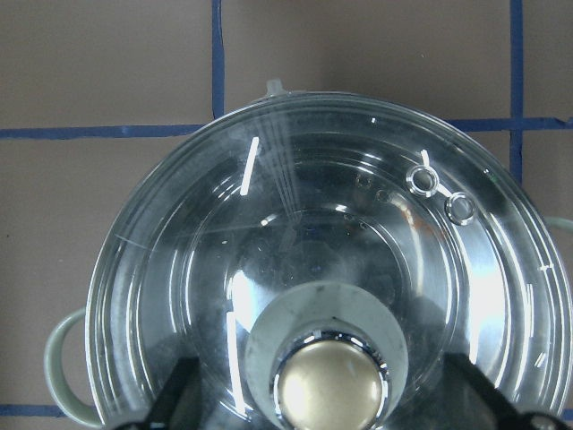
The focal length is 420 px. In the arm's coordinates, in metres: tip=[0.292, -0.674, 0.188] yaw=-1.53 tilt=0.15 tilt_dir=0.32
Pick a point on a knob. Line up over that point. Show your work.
Knob: at (329, 381)
Spot straight below the gripper: (318, 365)
Error right in the image ≈ 0.004 m
Error up in the image ≈ -0.002 m
Image right, in the arm's axes = (cos(yaw), sin(yaw)) = (cos(-1.53), sin(-1.53)) = (0.041, -0.999)
Image up, in the arm's axes = (-sin(yaw), cos(yaw)) = (0.999, 0.041)
Move = error right × image right + error up × image up = 0.004 × (0.041, -0.999) + (-0.002) × (0.999, 0.041) = (-0.002, -0.004) m
Target = tip + move = (0.292, -0.674) + (-0.002, -0.004) = (0.290, -0.678) m
Distance to move = √((-0.002)² + (-0.004)²) = 0.004 m
Lined up already (within 0.02 m)? 0.004 < 0.02, so yes
